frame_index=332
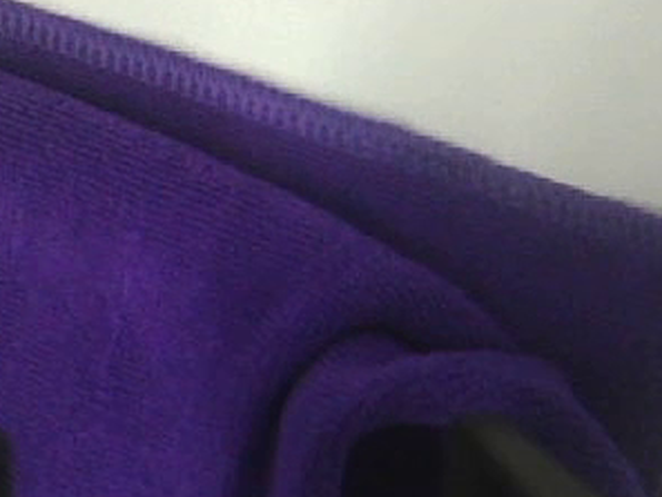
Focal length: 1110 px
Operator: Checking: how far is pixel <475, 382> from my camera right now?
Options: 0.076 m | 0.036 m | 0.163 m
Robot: 0.163 m
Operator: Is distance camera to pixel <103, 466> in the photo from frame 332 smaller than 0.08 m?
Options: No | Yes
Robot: No
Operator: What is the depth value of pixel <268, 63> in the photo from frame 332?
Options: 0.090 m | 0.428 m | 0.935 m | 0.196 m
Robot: 0.196 m
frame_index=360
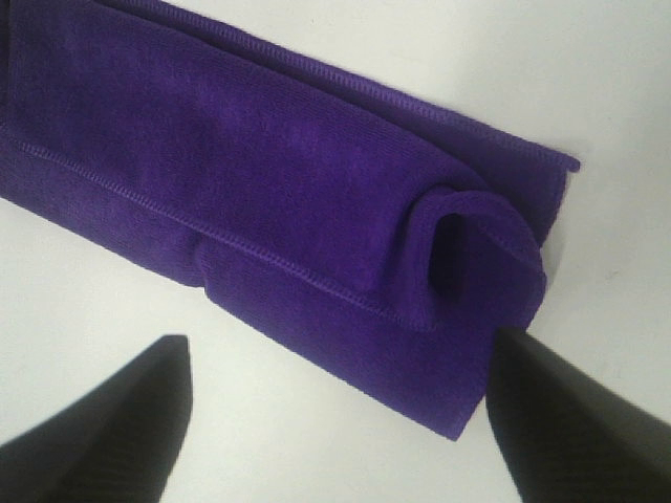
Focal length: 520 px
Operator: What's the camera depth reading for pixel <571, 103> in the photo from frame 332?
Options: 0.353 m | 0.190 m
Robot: 0.190 m
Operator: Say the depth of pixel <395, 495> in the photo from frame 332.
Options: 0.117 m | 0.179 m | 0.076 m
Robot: 0.179 m
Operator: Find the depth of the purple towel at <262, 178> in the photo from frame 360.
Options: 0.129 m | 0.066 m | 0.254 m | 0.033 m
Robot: 0.254 m
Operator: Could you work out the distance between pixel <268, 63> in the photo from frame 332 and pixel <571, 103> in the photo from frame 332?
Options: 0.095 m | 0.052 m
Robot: 0.052 m
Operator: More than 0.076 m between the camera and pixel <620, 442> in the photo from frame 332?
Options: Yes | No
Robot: Yes
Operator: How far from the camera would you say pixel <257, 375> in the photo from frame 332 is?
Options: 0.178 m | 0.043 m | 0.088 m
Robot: 0.178 m
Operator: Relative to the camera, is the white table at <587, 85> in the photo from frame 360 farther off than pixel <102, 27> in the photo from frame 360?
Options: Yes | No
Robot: No
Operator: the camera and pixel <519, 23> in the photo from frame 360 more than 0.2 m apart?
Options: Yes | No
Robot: Yes
